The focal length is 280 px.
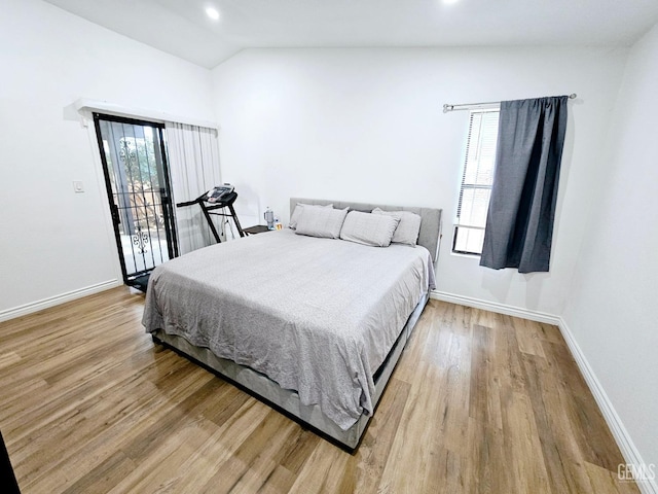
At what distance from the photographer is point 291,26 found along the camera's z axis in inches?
108

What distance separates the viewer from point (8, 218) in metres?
2.54

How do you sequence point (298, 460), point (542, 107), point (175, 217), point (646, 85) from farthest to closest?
point (175, 217) > point (542, 107) > point (646, 85) > point (298, 460)

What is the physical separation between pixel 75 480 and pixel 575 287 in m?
3.68

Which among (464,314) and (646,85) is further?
(464,314)

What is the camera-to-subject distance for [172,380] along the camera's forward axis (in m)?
1.93

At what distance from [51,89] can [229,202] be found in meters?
1.91

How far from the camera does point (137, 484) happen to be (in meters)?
1.30

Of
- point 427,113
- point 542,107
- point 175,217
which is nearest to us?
point 542,107

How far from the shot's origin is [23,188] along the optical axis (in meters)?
2.59

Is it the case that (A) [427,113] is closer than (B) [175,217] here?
Yes

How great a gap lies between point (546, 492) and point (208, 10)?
435 centimetres

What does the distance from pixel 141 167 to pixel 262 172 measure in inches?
59.8

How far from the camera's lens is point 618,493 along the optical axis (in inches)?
51.3

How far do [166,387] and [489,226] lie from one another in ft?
9.97

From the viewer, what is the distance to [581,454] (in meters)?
1.48

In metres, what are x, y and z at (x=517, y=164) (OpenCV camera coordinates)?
(1.70, -0.75, 2.51)

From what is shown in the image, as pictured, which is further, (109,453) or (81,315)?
(81,315)

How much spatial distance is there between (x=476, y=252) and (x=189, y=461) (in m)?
2.98

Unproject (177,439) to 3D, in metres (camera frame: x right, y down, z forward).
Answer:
(-0.83, 1.06, 1.52)

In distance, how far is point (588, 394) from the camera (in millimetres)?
1878

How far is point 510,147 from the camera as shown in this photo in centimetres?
252

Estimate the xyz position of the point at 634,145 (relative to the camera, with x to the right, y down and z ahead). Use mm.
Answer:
(2104, -697, 1912)
